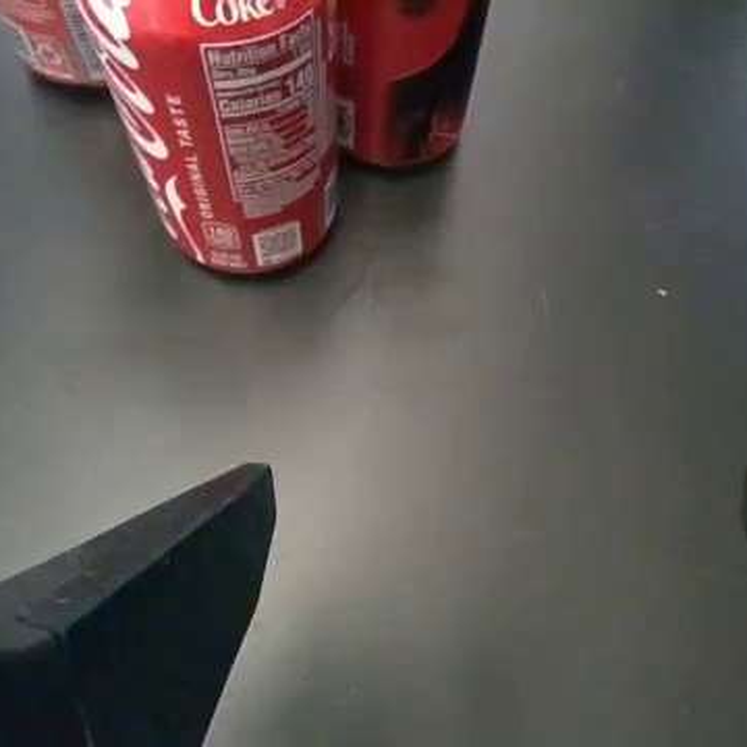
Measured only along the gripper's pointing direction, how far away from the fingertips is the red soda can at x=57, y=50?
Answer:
Roughly 18.4 cm
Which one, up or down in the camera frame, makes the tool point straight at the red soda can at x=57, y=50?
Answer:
Up
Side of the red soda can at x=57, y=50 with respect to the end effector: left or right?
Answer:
Left
